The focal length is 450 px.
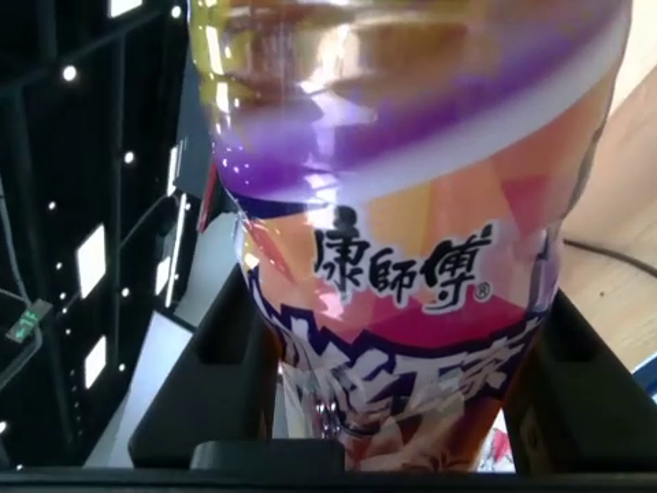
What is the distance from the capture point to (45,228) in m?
3.567

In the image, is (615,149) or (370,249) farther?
(615,149)

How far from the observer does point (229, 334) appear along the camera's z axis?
92 millimetres

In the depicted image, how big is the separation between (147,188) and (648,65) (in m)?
4.789

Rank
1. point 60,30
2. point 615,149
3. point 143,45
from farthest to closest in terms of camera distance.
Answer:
point 143,45 > point 60,30 > point 615,149

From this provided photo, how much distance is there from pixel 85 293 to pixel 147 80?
6.702ft

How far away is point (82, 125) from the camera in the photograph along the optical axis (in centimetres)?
359.2

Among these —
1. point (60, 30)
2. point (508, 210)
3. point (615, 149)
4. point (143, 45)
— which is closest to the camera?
point (508, 210)

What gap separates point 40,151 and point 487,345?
390.5 centimetres

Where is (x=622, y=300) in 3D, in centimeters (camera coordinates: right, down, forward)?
(21.9, 4.0, 32.4)

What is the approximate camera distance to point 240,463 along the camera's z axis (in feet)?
0.201

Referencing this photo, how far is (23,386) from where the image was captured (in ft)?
12.728

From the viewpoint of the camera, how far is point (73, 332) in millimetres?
4256

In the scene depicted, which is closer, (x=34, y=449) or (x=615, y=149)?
(x=615, y=149)

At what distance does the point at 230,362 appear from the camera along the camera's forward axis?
0.286 feet

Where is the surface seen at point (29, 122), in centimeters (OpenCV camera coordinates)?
(-202.8, -84.3, 314.3)

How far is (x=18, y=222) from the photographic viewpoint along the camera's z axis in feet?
10.899

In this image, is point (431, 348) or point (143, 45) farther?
point (143, 45)

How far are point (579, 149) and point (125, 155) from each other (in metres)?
4.601

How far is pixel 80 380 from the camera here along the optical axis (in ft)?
14.919

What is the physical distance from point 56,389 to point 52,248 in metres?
1.449

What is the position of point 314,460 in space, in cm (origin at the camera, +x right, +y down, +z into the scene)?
(-0.2, 2.9, 6.0)

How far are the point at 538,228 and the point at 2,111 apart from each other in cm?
364.6
